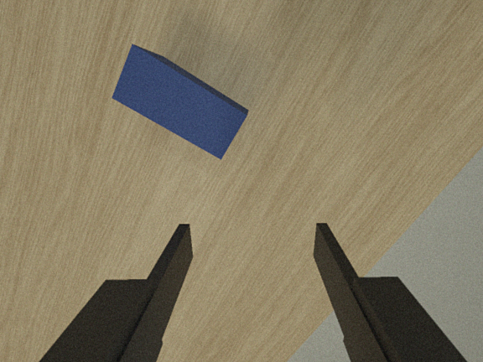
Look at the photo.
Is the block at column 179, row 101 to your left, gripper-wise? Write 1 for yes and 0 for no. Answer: 1
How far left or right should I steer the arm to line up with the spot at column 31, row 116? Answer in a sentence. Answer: The TCP must translate sideways to align with the spot at column 31, row 116, by 196 mm to the left.
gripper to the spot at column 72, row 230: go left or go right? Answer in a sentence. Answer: With respect to the fingers, the spot at column 72, row 230 is located on the left.
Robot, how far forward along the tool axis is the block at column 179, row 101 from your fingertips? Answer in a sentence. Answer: Counting only the direction the gripper points, the block at column 179, row 101 is ahead of the jaw tips by 43 mm.
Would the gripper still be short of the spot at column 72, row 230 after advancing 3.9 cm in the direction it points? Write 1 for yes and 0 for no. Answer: 1
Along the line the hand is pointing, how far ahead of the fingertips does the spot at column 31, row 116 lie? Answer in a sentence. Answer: In the gripper's forward direction, the gap from the tips to the spot at column 31, row 116 measures 92 mm.
